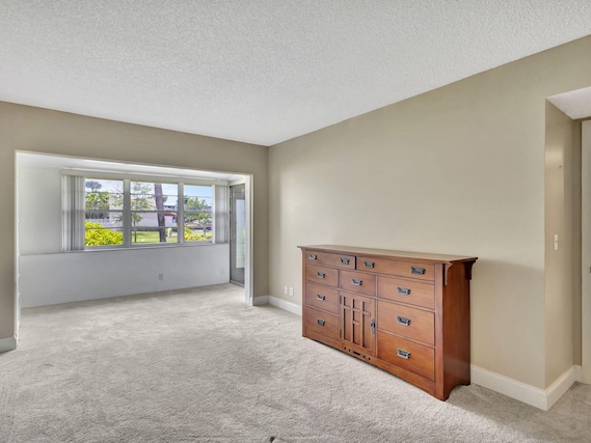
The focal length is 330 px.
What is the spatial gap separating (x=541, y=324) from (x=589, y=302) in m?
0.75

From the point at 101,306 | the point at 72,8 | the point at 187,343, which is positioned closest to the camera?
the point at 72,8

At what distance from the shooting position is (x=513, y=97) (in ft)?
8.42

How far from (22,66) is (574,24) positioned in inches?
157

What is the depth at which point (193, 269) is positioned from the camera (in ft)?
21.7

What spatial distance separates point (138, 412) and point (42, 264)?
431 cm

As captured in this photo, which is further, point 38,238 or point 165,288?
point 165,288

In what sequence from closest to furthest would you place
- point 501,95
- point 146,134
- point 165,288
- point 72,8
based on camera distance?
point 72,8, point 501,95, point 146,134, point 165,288

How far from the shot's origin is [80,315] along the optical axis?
4.63m

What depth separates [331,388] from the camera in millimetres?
2645

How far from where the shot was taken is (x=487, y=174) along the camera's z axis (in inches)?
107

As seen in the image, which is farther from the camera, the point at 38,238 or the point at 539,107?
the point at 38,238

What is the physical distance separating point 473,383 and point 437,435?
2.97ft

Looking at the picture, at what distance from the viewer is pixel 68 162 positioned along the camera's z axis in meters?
5.02

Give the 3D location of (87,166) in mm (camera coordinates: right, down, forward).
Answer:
(-3593, -950, 5550)

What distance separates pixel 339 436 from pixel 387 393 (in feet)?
2.27

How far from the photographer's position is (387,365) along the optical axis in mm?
2894

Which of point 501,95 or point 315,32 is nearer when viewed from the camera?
point 315,32

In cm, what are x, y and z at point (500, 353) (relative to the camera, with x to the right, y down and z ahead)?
(163, 105, 264)

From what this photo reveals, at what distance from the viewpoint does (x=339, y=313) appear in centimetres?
337

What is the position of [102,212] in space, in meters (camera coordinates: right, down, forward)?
(-3.61, -0.17, 5.99)

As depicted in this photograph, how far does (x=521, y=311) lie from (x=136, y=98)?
3.91m

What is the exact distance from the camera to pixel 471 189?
2.82 metres
